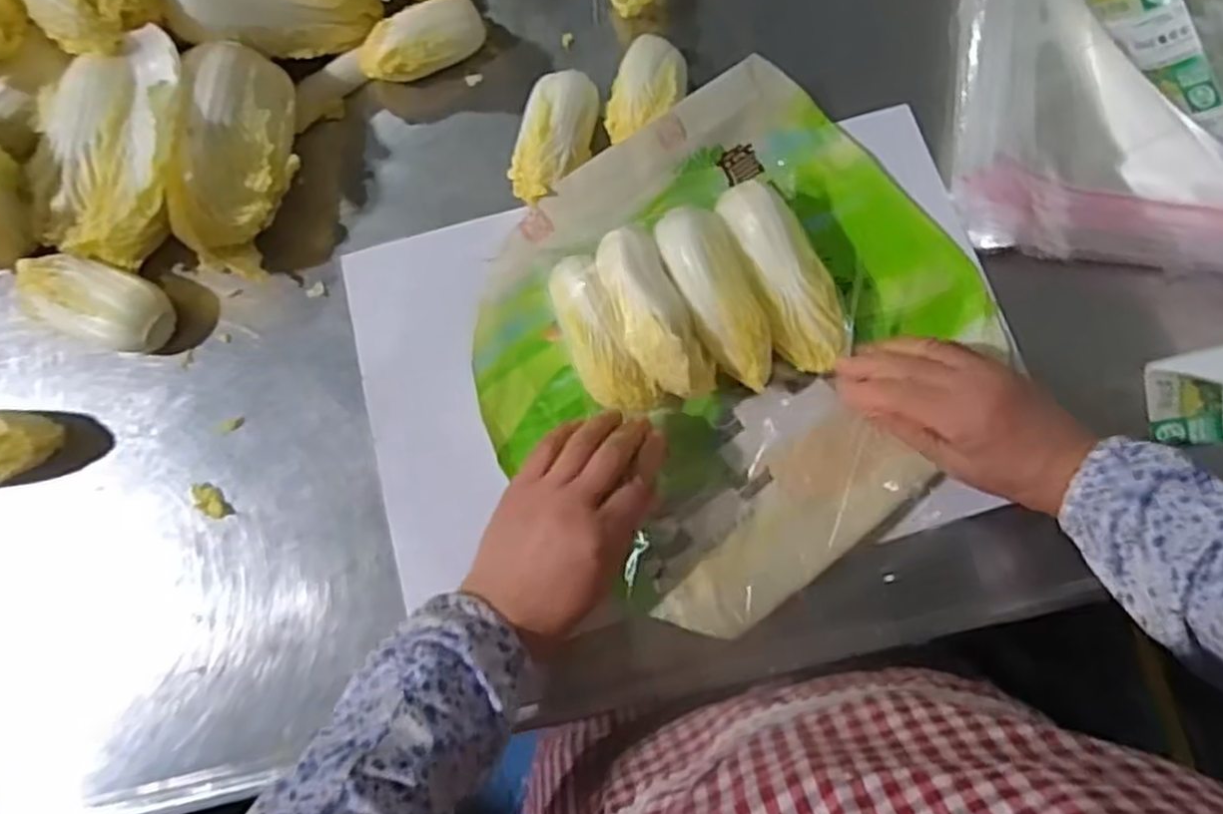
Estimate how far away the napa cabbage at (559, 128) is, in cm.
55.8
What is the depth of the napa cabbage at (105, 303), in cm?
53.4
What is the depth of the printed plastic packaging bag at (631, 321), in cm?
51.1
